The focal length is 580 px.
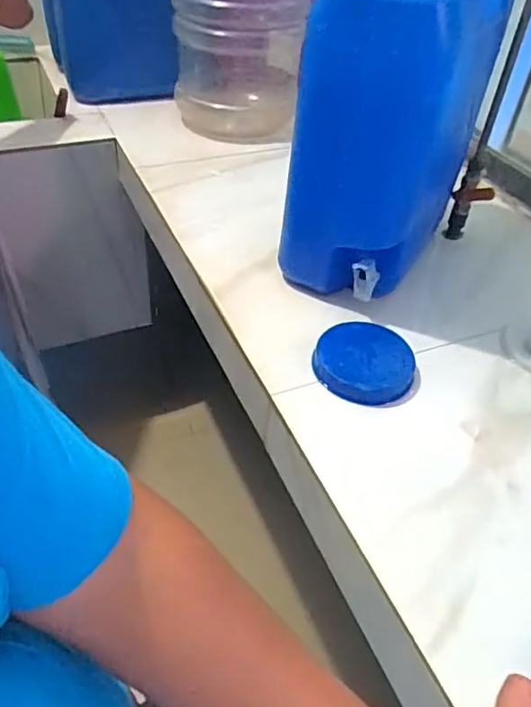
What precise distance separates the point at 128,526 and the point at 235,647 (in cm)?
10.6

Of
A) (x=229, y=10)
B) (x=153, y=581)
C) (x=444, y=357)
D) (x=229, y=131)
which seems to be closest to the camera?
(x=153, y=581)

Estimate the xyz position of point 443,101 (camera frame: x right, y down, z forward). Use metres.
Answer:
(0.192, -0.273, 0.613)

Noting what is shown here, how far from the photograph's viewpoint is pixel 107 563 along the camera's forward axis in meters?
0.322

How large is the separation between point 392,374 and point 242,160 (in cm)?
65.1

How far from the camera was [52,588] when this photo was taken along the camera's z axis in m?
0.299

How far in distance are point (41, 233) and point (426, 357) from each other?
2.799 feet

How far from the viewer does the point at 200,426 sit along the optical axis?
5.720ft

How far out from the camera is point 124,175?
117.5 centimetres

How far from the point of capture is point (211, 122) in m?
1.167

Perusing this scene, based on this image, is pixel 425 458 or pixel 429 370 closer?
pixel 425 458

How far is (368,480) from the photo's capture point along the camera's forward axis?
0.602m

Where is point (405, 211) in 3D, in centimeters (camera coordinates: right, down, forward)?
(16.7, -17.1, 68.7)

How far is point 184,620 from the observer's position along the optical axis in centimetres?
34.8

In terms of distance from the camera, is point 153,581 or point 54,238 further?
point 54,238

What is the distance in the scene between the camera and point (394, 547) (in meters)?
0.554

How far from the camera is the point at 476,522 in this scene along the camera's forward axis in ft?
1.903

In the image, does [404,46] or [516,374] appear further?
[516,374]

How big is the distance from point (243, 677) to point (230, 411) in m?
1.345

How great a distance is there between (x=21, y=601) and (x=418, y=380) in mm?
515

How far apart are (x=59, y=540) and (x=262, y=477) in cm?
148.2

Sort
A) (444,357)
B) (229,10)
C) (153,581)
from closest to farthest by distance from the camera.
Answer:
1. (153,581)
2. (444,357)
3. (229,10)

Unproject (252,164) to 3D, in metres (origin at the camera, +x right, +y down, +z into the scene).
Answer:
(-0.027, -0.381, 1.137)
